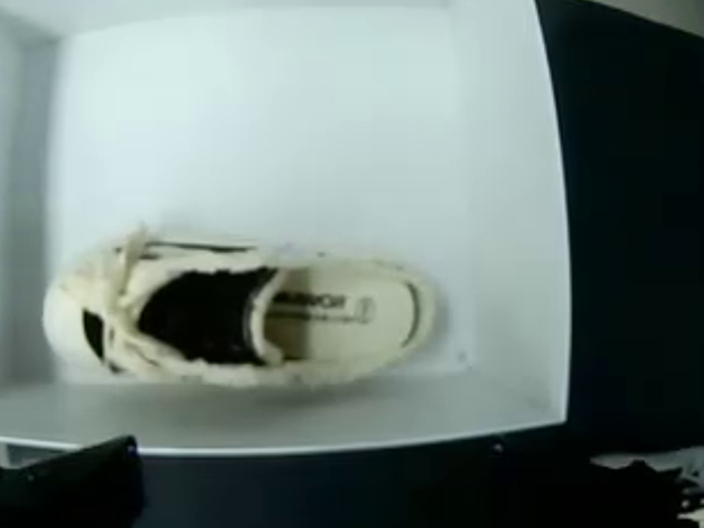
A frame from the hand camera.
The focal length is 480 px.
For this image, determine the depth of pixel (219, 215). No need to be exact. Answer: It's about 0.33 m away.
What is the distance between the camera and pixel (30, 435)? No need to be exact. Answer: I'd estimate 0.19 m.
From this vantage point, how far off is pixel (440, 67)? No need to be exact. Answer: I'd estimate 0.35 m.
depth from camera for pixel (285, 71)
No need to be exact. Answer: 0.34 m or so.
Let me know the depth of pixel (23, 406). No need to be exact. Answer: Roughly 0.24 m.
